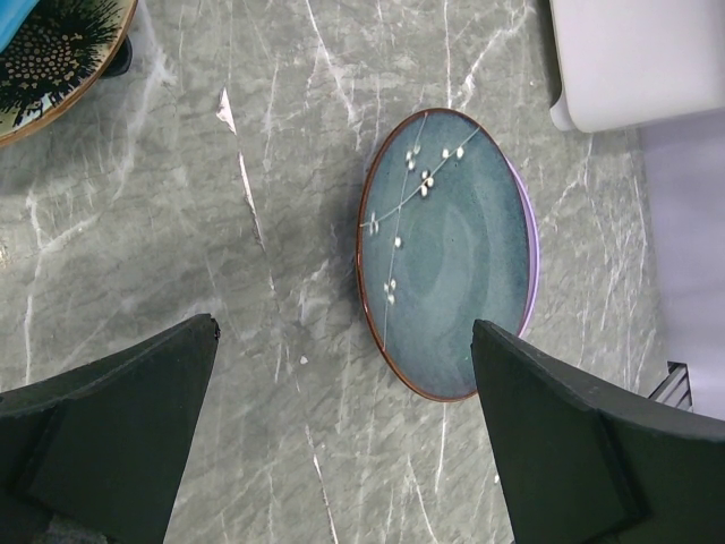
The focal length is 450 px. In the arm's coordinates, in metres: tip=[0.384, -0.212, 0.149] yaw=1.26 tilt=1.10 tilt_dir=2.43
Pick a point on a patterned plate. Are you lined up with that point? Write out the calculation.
Patterned plate: pixel (446, 252)
Going straight down, the gripper lands at: (211, 319)
Offset right in the picture ~ 0.175 m
Offset up in the picture ~ 0.052 m
Picture right, in the arm's axes = (cos(yaw), sin(yaw)) = (cos(1.26), sin(1.26)) = (0.306, 0.952)
Picture up, in the arm's axes = (-sin(yaw), cos(yaw)) = (-0.952, 0.306)
Move = offset right * picture right + offset up * picture up = 0.175 * (0.306, 0.952) + 0.052 * (-0.952, 0.306) = (0.004, 0.183) m
New position = tip + move = (0.384, -0.212) + (0.004, 0.183) = (0.388, -0.029) m
Length of the move = sqrt(0.004**2 + 0.183**2) = 0.183 m
Lined up (within 0.02 m)? 0.183 >= 0.02, so no
